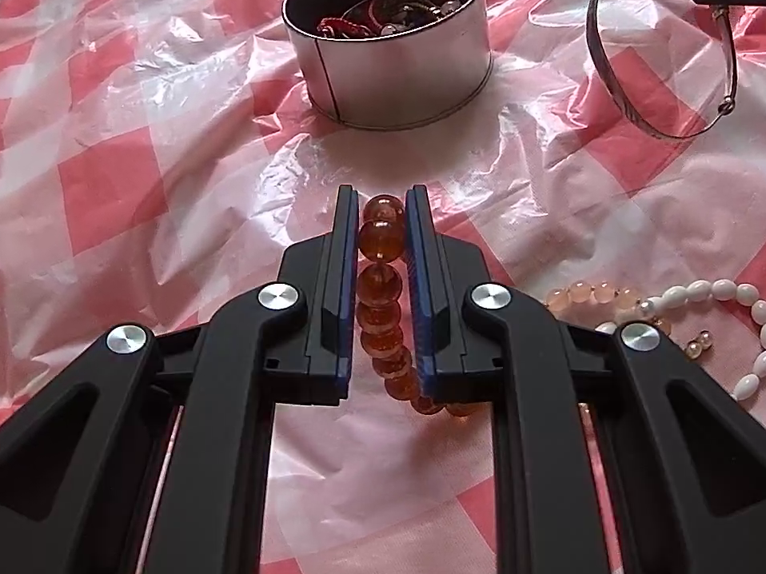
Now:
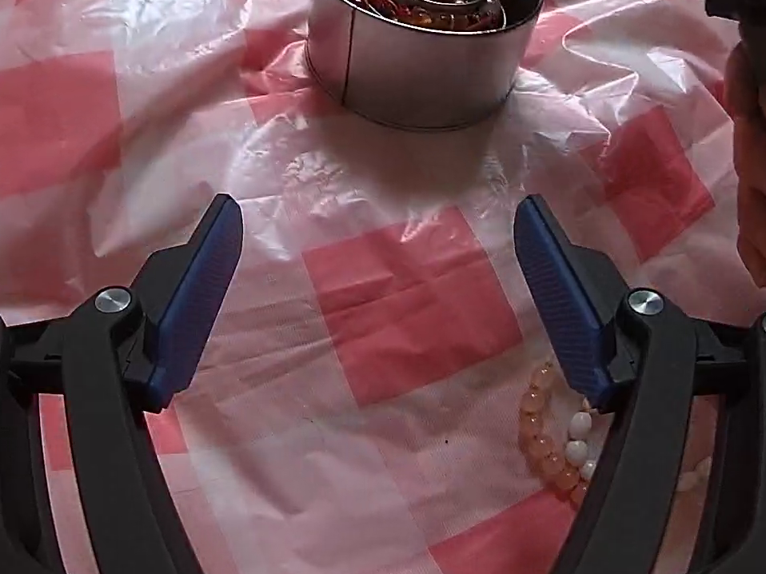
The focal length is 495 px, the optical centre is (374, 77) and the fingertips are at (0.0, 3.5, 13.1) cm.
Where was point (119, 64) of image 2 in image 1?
[154, 134]
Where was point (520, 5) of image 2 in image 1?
out of view
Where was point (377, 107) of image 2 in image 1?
[366, 117]
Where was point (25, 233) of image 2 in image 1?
[99, 277]
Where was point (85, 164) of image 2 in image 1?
[138, 214]
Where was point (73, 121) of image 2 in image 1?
[124, 184]
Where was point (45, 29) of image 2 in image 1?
[93, 122]
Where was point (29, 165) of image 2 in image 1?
[95, 224]
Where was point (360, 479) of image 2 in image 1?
[387, 435]
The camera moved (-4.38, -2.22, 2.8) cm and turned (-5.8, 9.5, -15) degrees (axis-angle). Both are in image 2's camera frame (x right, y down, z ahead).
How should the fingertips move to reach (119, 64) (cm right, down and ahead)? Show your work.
In image 1: (154, 134)
Lens distortion: large, but it mostly cancels out here
With the camera's turn undone = (154, 134) rotated by (5.8, -9.5, 15) degrees = (46, 11)
Disparity in x = 46 - 119 = -73 px
Pixels from centre = 46 - 374 = -328 px
Depth = (focal length * move right - pixels from centre * move ahead) / disparity = (495 * (-4.38) - (-328) * 2.8) / (-73) = (-2168.1 - (-918.4)) / (-73) = -1249.7 / (-73) = 17.1 cm
Right of the camera: about -9.8 cm
Down from the camera: about -0.5 cm
Offset = (right, down, depth) - fingertips = (-9.8, -0.5, 17.1) - (0.0, 3.5, 13.1) = (-9.8, -4.0, 4.0) cm
Between the fingers? no
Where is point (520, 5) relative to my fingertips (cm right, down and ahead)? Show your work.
In image 1: out of view, so can't triangulate
Estimated depth: about 20.6 cm
Right of the camera: about 6.3 cm
Down from the camera: about -3.1 cm
Offset = (right, down, depth) - fingertips = (6.3, -3.1, 20.6) - (0.0, 3.5, 13.1) = (6.3, -6.6, 7.5) cm
Between the fingers? no
